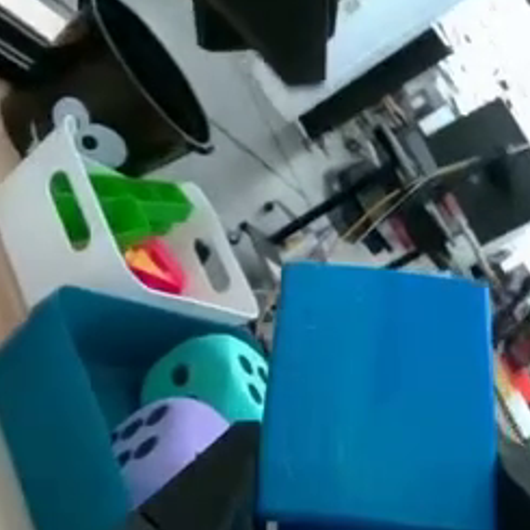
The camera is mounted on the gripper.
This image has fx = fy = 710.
Suppose a fan blew on the small blue brick at (x=377, y=440) from the side that faces away from the centre of the picture. Which way would it get pushed, left or right? -> left
Should a rope on the purple die at (x=176, y=427) be pulled leftwards to centre it in the frame? -> no
Judging sizes from this photo as if everything were the same distance away, would you underestimate or overestimate the size of the purple die at (x=176, y=427) relative to the small blue brick at (x=377, y=440)? -> underestimate
Counting pixel columns from the left edge, does the small blue brick at (x=377, y=440) come before the middle column? -> no
